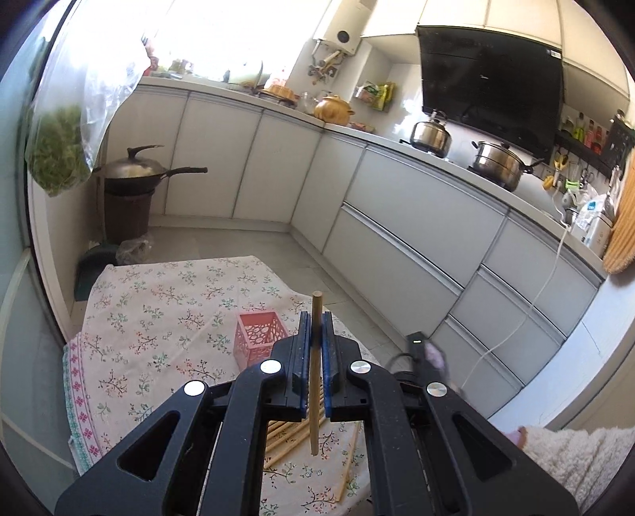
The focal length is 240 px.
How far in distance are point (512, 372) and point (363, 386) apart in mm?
885

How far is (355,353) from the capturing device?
0.092 m

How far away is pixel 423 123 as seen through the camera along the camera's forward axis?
3.406 ft

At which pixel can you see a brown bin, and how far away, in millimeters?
(128, 217), 759 millimeters

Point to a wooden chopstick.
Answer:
(315,305)

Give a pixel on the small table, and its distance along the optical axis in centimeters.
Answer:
[159,309], 41.8 centimeters

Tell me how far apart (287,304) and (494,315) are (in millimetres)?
674

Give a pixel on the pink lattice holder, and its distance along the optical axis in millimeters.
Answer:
[257, 335], 411 millimeters

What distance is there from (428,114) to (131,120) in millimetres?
1691

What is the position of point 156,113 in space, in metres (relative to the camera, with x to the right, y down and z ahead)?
(-0.730, -0.663, 0.785)

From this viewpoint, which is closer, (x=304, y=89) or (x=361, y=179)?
(x=361, y=179)

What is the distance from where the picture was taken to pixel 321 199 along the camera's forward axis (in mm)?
1353

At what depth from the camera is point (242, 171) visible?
48.07 inches

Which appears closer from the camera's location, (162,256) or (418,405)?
(418,405)

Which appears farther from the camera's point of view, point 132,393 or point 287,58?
point 287,58

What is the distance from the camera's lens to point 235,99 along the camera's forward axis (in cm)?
96.0

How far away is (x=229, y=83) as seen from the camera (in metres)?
1.195

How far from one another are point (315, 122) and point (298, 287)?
928 mm

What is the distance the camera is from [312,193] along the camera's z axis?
4.625 ft

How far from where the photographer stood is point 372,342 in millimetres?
992

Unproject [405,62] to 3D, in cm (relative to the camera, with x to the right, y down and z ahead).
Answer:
(68.7, -154.2, 135.9)
